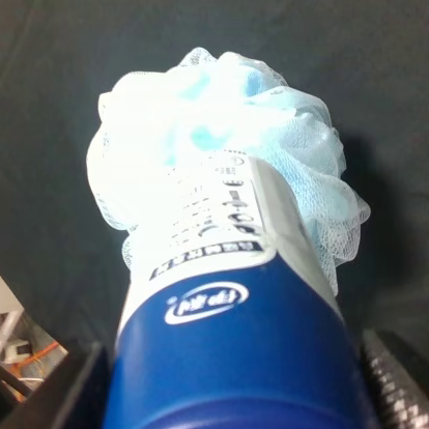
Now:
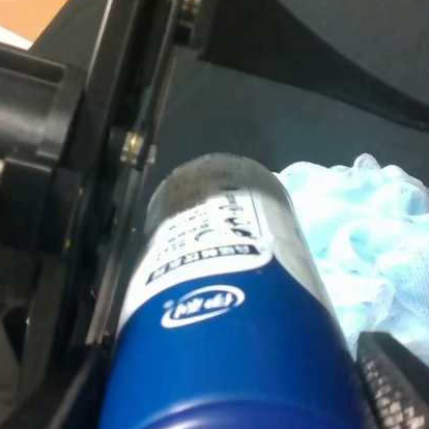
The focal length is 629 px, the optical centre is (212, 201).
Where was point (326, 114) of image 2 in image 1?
[165, 17]
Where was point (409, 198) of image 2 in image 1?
[248, 80]
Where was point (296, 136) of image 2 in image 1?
[143, 47]
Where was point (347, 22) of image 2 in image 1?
out of view
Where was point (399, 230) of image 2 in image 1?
[240, 115]
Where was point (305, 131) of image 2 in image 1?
[149, 40]
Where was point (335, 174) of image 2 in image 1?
[169, 76]
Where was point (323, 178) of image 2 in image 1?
[158, 83]
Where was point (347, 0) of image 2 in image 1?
out of view
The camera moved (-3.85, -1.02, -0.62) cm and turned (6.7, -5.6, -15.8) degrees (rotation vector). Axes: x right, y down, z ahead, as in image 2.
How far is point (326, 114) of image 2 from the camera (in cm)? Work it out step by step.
Same point in image 1: (165, 17)
Lens distortion: small
Without the rotation = (165, 17) rotated by (-6.7, 5.6, 15.8) degrees = (267, 96)
Parallax in x = 267 − 326 = -59 px
Pixels from centre = 267 − 212 = 55 px
Depth = (focal length × move right − pixels from centre × move ahead) ÷ parallax = (629 × (-3.85) − 55 × (-0.62)) ÷ (-59) = (-2421.65 − (-34.1)) ÷ (-59) = -2387.55 ÷ (-59) = 40.5 cm
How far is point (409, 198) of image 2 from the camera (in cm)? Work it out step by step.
Same point in image 1: (248, 80)
Lens distortion: small
Without the rotation = (248, 80) rotated by (-6.7, 5.6, 15.8) degrees = (330, 176)
Parallax in x = 330 − 409 = -79 px
Pixels from centre = 330 − 212 = 118 px
Depth = (focal length × move right − pixels from centre × move ahead) ÷ parallax = (629 × (-3.85) − 118 × (-0.62)) ÷ (-79) = (-2421.65 − (-73.16)) ÷ (-79) = -2348.49 ÷ (-79) = 29.7 cm
